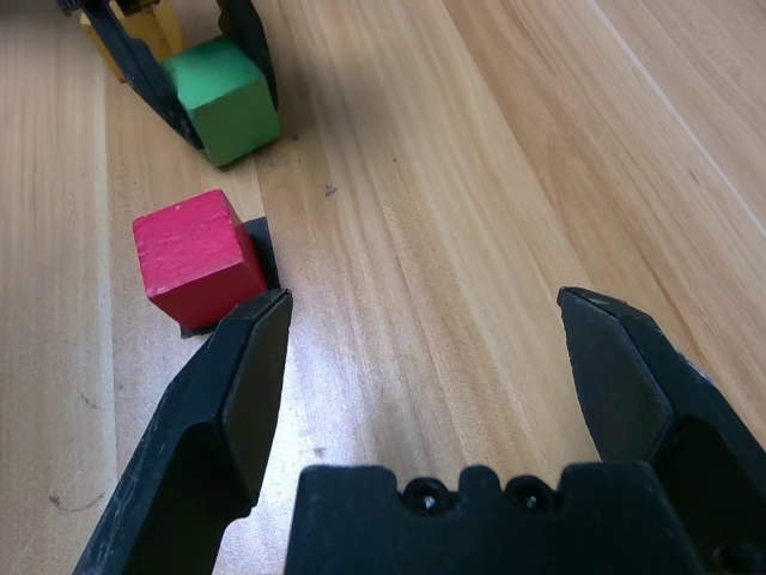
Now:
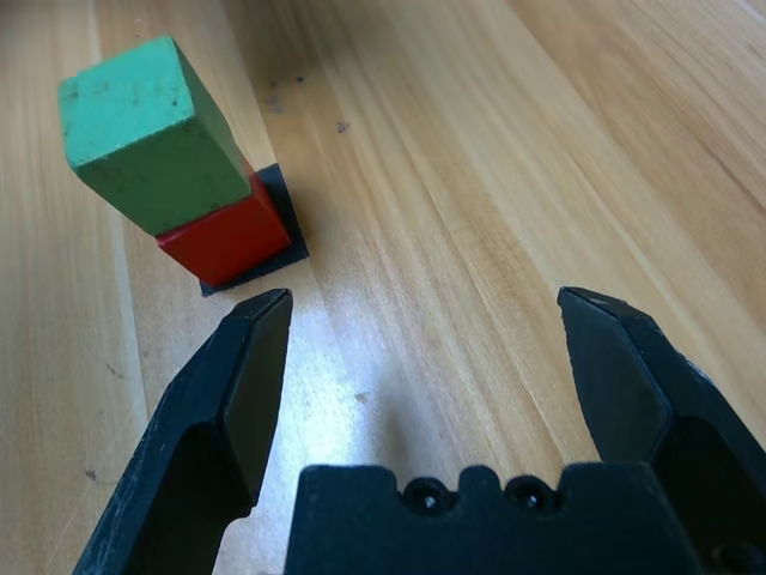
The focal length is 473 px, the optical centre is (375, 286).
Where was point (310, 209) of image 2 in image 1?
[291, 265]
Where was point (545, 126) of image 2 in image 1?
[510, 217]
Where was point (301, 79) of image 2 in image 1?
[296, 137]
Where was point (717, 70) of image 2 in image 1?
[661, 187]
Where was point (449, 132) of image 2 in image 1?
[426, 209]
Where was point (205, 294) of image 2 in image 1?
[183, 336]
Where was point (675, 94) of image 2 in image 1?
[625, 204]
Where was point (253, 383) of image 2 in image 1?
on the gripper
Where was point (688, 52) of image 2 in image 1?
[640, 167]
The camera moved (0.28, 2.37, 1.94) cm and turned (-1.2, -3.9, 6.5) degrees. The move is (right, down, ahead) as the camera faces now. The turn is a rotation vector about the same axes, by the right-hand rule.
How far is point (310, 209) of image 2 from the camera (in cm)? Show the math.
Same point in image 1: (291, 265)
Lens distortion: small
Without the rotation = (291, 265) rotated by (1.2, 3.9, -6.5) degrees = (321, 263)
Disparity in y = 263 − 209 = 54 px
Pixels from centre = 263 − 286 = -23 px
Depth = (focal length × move down − pixels from centre × move ahead) ÷ disparity = (473 × 2.37 − (-23) × 1.94) ÷ 54 = (1121.01 − (-44.62)) ÷ 54 = 1165.63 ÷ 54 = 21.6 cm
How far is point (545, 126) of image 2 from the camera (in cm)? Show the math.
Same point in image 1: (510, 217)
Lens distortion: small
Without the rotation = (510, 217) rotated by (1.2, 3.9, -6.5) degrees = (536, 188)
Disparity in y = 188 − 126 = 62 px
Pixels from centre = 188 − 286 = -98 px
Depth = (focal length × move down − pixels from centre × move ahead) ÷ disparity = (473 × 2.37 − (-98) × 1.94) ÷ 62 = (1121.01 − (-190.12)) ÷ 62 = 1311.13 ÷ 62 = 21.1 cm
